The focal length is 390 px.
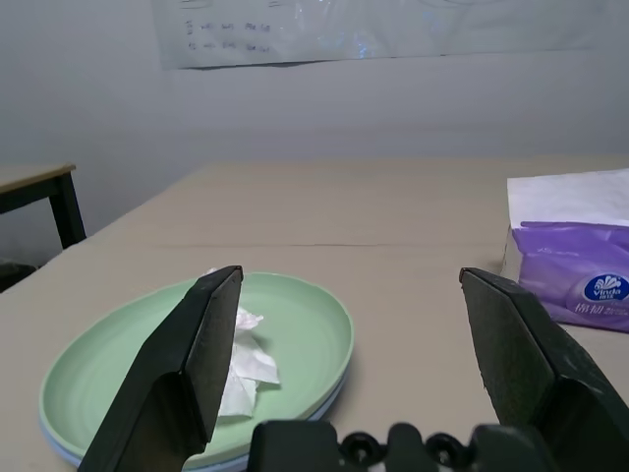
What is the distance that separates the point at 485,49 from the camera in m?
1.250

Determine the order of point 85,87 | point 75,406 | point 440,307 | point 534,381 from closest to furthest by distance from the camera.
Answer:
1. point 534,381
2. point 75,406
3. point 440,307
4. point 85,87

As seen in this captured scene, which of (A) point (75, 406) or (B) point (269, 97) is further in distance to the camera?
(B) point (269, 97)

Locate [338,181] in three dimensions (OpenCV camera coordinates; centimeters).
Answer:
(4.7, -12.1, 81.2)

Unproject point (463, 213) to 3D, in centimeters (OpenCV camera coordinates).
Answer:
(22.1, -3.8, 57.9)

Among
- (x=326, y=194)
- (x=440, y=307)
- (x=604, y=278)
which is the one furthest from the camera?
(x=326, y=194)

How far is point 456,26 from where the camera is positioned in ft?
4.031

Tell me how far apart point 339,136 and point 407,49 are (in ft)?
1.185

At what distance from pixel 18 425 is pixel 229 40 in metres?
1.317

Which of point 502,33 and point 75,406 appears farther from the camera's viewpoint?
point 502,33

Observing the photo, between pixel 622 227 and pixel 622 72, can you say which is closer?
pixel 622 227

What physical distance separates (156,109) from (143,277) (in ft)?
3.901

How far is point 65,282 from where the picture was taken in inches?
16.26

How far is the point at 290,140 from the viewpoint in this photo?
1427 millimetres

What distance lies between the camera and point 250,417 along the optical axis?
0.207 metres

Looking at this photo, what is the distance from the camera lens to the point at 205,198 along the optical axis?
0.731 m

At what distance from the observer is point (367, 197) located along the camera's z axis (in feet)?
2.253

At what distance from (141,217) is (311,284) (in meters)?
0.433

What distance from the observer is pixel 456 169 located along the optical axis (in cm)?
86.8

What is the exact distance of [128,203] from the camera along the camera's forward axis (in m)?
1.587

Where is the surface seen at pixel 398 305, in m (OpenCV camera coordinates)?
(0.073, 0.059, 0.345)

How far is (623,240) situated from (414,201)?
364mm

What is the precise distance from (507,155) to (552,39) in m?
0.386
